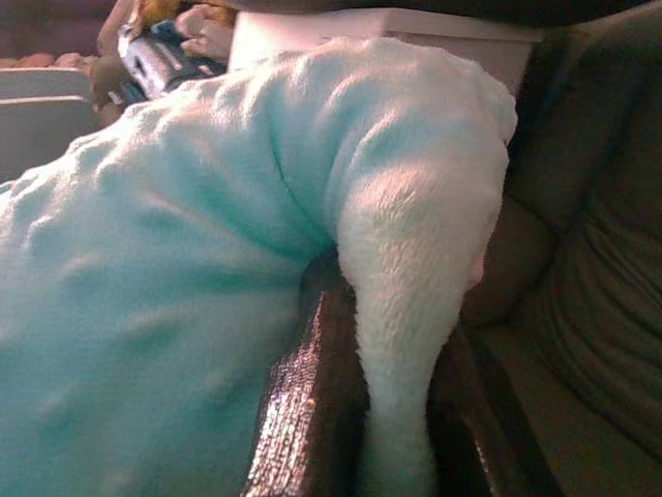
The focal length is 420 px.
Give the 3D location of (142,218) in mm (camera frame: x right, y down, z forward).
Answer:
(-45, -5, 96)

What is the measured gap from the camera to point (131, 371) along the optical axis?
0.080m

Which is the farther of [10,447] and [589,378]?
[589,378]

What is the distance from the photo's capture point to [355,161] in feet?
0.263

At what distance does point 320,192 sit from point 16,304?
0.222ft

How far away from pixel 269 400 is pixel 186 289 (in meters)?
0.039

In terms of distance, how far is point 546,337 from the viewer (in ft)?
2.032

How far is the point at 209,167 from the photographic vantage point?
100 mm

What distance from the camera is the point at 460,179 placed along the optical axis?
67mm

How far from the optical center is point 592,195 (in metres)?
0.614

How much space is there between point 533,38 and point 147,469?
75.7cm

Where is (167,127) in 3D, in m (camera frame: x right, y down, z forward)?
(-0.044, -0.030, 0.107)

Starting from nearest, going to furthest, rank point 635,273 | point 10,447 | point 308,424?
1. point 308,424
2. point 10,447
3. point 635,273

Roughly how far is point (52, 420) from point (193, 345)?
0.028 m

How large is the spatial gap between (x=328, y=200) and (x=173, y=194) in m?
0.039

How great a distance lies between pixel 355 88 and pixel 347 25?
0.481 metres

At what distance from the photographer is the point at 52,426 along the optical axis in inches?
2.97

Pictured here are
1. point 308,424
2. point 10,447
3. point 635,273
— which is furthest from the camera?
point 635,273

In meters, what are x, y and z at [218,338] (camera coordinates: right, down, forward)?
(-0.024, 0.020, 0.085)

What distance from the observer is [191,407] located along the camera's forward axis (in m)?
0.077

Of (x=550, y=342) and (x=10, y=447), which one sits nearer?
(x=10, y=447)

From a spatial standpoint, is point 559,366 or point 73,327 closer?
point 73,327

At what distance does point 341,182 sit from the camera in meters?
0.084
